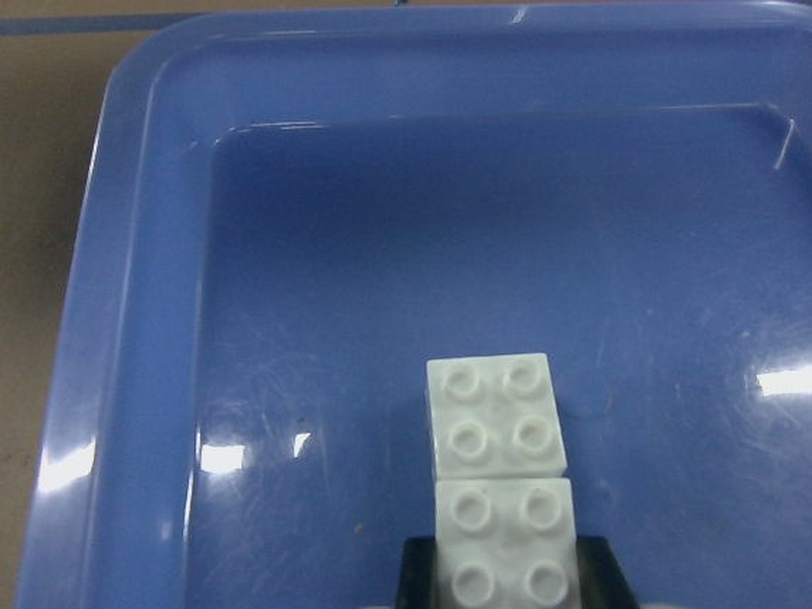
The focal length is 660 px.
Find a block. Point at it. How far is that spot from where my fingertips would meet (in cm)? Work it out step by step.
Where the fingertips would meet: pixel (507, 583), depth ~ 16.0 cm
Block: pixel (493, 415), depth ~ 16.3 cm
Ahead = object depth - fingertip depth = 16.3 - 16.0 = 0.3 cm
Right of the fingertips ~ -0.3 cm
Down from the fingertips ~ -4.0 cm
Straight-line distance = sqrt(ahead**2 + right**2 + down**2) = sqrt(0.3**2 + (-0.3)**2 + (-4.0)**2) = 4.0 cm
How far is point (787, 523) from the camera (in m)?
0.175
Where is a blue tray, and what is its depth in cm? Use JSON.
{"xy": [650, 195], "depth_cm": 23.1}
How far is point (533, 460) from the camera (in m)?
0.158
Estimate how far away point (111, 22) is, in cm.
26.4
